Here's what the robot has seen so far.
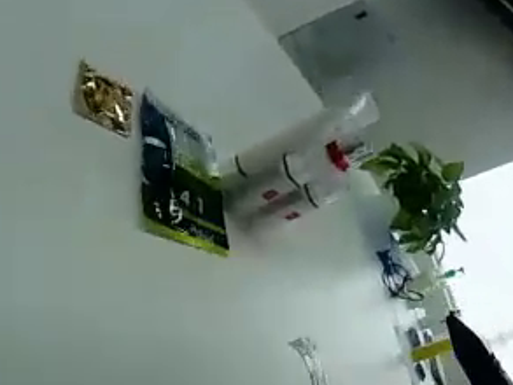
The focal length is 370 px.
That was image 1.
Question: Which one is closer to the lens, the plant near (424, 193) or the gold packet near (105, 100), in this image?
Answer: The closer one is the gold packet.

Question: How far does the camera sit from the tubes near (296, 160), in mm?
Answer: About 371 millimeters.

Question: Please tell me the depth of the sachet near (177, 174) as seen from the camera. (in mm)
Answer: Its depth is about 340 millimeters.

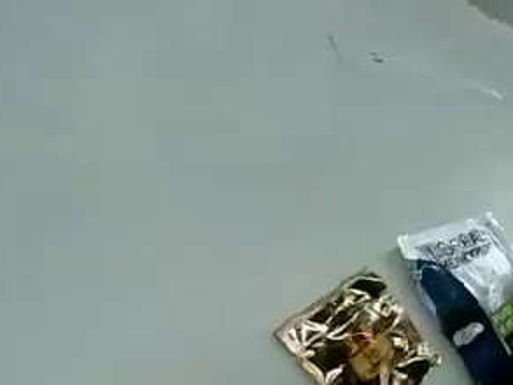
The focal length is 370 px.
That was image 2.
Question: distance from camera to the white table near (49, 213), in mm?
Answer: It's roughly 156 millimeters from the lens.

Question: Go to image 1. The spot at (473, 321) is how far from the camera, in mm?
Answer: Roughly 2051 millimeters.

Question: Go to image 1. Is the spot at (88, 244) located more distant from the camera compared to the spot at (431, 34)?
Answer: Nope

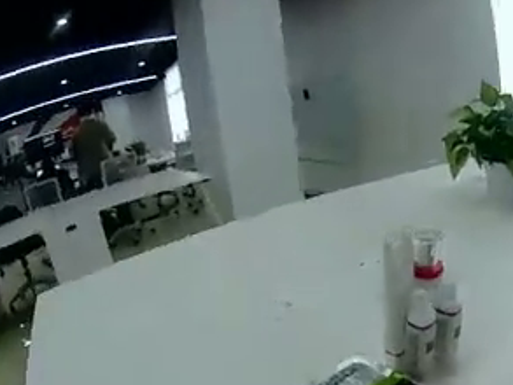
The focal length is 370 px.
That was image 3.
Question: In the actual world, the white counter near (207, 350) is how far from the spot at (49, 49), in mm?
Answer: Around 4965 millimeters.

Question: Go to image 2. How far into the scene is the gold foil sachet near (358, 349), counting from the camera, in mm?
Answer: Maybe 148 millimeters.

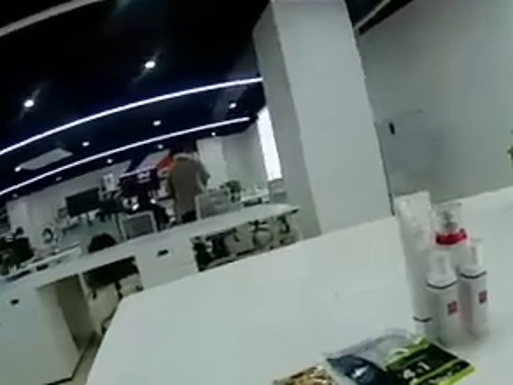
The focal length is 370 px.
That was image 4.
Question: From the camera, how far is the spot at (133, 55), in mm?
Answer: The spot at (133, 55) sits about 3799 millimeters away.

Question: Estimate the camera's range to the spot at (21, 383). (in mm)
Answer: About 2128 millimeters from the camera.

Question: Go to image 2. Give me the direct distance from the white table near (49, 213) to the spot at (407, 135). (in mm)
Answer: Estimated: 246 millimeters.

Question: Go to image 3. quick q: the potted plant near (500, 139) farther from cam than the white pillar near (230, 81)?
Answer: Nope

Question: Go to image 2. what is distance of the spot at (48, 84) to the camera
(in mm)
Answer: Estimated at 208 millimeters.

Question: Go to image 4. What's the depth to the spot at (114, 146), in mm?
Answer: Around 5698 millimeters.

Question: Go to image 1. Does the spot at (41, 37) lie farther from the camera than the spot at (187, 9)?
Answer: Nope

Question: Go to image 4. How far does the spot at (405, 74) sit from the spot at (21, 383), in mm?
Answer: Straight line: 4282 millimeters.

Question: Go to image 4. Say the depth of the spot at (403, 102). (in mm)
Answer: That's 3428 millimeters.

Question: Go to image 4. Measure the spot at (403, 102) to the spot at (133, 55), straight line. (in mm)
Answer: Close to 2893 millimeters.

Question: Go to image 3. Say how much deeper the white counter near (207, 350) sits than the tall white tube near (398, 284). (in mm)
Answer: About 148 millimeters further away.

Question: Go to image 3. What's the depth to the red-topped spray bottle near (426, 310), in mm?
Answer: It's roughly 355 millimeters from the lens.

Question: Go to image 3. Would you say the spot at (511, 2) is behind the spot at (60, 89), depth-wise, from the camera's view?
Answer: Nope

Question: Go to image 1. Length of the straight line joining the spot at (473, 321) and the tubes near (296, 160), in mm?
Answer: It's about 2348 millimeters.

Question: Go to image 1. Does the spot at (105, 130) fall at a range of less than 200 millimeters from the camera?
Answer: Nope

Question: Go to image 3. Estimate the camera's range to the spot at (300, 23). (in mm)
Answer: The depth is 3569 millimeters.

